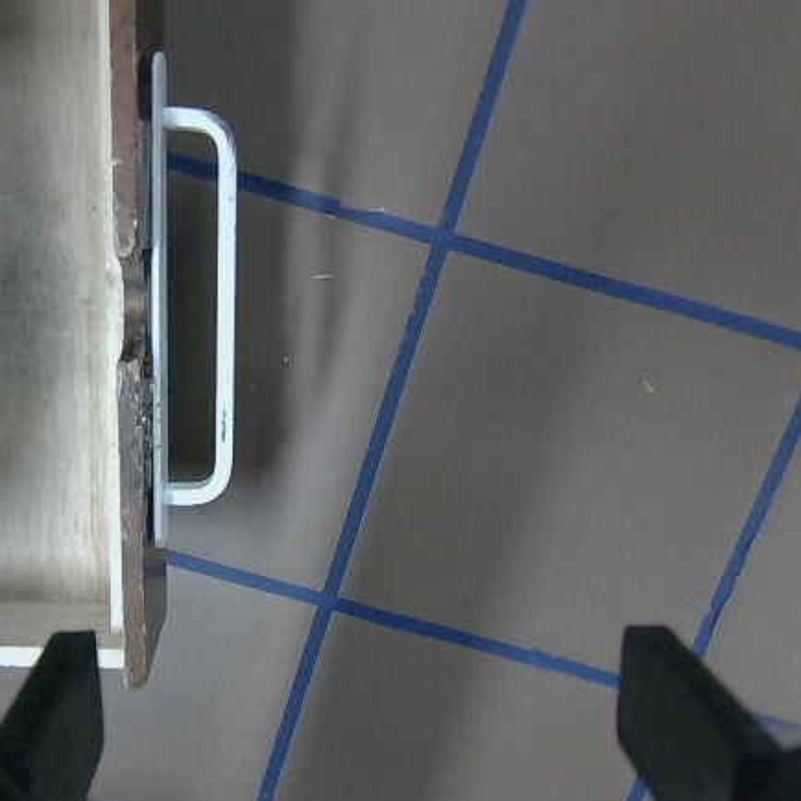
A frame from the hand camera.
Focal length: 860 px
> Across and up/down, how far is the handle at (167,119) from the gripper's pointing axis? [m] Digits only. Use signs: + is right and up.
[-0.067, 0.125]
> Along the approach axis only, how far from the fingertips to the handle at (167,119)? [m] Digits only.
0.214
